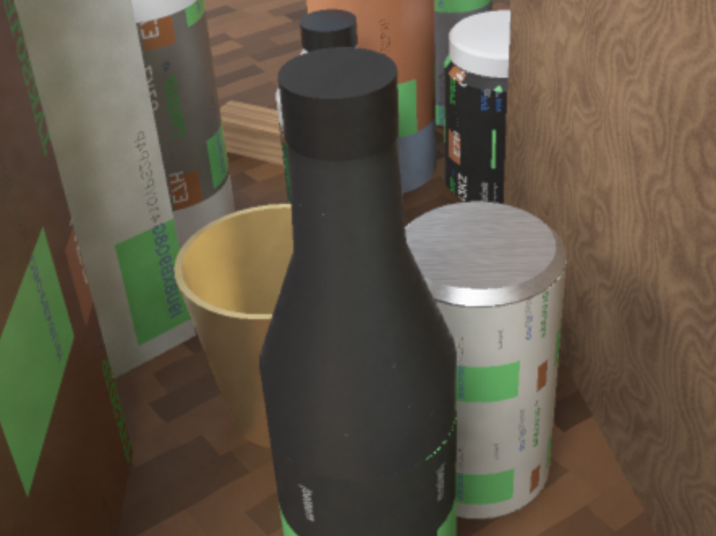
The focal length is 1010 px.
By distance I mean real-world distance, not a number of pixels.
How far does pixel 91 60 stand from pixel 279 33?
1.468 ft

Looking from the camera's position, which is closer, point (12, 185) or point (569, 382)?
point (12, 185)

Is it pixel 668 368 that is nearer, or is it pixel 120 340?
pixel 668 368

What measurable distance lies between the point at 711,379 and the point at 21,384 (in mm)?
229

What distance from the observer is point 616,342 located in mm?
428

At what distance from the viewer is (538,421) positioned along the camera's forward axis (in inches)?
15.81

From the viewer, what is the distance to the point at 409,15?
576 mm

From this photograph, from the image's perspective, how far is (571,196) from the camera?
1.497 ft

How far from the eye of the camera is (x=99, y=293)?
1.586 ft

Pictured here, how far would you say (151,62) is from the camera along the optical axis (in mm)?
512

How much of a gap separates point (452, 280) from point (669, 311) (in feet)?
0.27

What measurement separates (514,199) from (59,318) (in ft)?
0.88

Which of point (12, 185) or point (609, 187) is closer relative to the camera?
point (12, 185)

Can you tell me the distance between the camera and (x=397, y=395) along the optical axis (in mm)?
284

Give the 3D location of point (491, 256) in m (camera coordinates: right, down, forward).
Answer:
(0.049, -0.004, 0.372)

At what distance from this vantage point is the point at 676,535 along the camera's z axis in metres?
0.40

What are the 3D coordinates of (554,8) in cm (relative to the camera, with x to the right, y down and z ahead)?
(8.6, -11.3, 44.0)

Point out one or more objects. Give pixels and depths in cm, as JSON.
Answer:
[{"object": "bottle", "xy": [358, 376], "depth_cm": 28.0}, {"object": "can", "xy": [498, 344], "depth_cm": 36.6}]
